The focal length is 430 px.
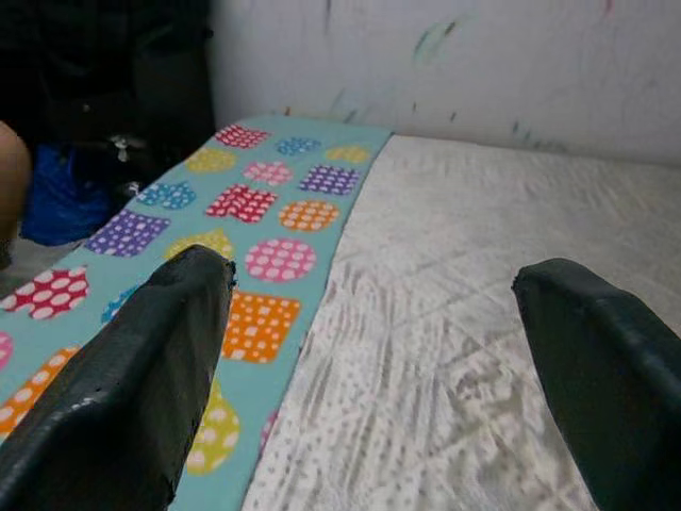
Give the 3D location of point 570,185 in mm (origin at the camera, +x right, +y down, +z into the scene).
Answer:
(578, -166, 1084)

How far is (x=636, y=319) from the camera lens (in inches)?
2.74

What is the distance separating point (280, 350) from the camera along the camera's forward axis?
61.3 centimetres

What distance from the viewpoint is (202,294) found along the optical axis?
3.16 inches

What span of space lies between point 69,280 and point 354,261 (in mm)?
488

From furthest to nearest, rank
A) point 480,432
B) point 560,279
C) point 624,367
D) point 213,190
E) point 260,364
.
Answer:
point 213,190, point 260,364, point 480,432, point 560,279, point 624,367

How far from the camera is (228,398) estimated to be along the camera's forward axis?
54.6cm

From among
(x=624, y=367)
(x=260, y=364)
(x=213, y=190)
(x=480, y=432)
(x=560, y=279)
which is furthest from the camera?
(x=213, y=190)

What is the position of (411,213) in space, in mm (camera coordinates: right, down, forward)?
(154, -83, 944)

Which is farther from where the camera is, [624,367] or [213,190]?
[213,190]

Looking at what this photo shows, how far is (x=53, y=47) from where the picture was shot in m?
1.05

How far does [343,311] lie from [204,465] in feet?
0.97

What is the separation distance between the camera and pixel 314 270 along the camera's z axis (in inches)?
30.22

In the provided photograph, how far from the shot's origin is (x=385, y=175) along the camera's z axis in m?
1.10

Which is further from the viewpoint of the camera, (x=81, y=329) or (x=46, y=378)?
(x=81, y=329)

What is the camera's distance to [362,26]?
1239mm

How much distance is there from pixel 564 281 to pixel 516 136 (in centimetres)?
134.3

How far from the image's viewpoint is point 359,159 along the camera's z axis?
3.802 ft

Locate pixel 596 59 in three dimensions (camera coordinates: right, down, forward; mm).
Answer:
(680, -512, 1146)

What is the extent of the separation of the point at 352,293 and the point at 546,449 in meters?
0.35

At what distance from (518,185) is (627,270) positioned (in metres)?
0.35

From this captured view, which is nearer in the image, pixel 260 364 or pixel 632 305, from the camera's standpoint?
pixel 632 305

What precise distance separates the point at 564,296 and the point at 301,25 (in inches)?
54.24
